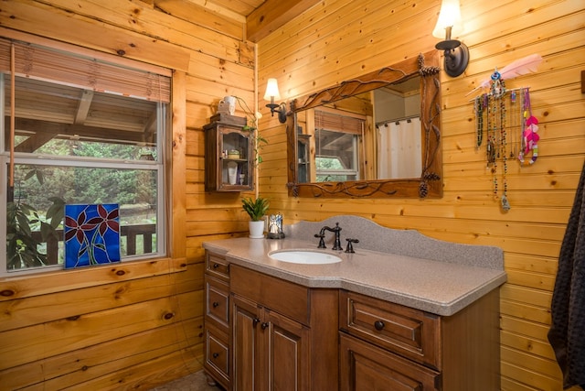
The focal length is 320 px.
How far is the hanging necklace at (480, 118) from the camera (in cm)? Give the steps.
Edges: (482, 94), (479, 147)
Actual size ≈ 23.8 cm
Size in pixels = √((482 − 479)² + (147 − 94)²) = 53 px
Depth = focal length × actual size / size in pixels = 320 × 23.8 / 53 = 143.7 cm
